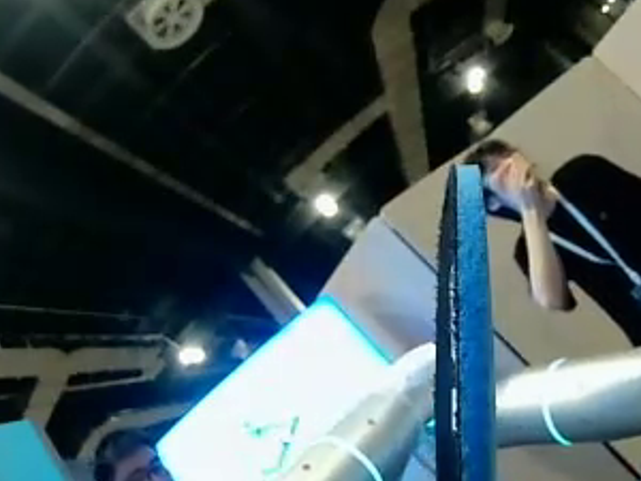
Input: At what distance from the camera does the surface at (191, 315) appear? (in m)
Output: 6.510 m
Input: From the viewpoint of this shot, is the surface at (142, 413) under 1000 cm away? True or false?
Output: True
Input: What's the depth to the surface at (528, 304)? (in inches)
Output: 67.2 in
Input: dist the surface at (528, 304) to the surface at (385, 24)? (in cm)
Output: 397.7 cm
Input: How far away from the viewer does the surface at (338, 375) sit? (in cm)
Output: 186.1 cm
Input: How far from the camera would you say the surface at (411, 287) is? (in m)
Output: 1.885 m
